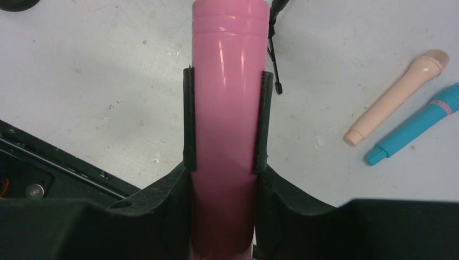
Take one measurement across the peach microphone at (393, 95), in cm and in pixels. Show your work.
Real span ≈ 23.3 cm
Opposite edges: (344, 138), (444, 52)
Span in pixels = sqrt((444 - 344)^2 + (138 - 52)^2) = 132 px
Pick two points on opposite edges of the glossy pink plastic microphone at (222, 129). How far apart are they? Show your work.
Real span ≈ 2.7 cm
Opposite edges: (195, 129), (257, 130)
Span in pixels = sqrt((257 - 195)^2 + (130 - 129)^2) = 62 px
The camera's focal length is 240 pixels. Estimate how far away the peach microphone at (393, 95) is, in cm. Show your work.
Depth = focal length * real span / span in pixels = 240 * 23.3 / 132 = 42.4 cm
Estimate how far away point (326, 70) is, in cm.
44.7
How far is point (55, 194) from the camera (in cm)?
41.9
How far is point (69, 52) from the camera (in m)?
0.408
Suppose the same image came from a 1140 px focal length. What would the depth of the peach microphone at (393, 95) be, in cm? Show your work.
Depth = focal length * real span / span in pixels = 1140 * 23.3 / 132 = 201.2 cm
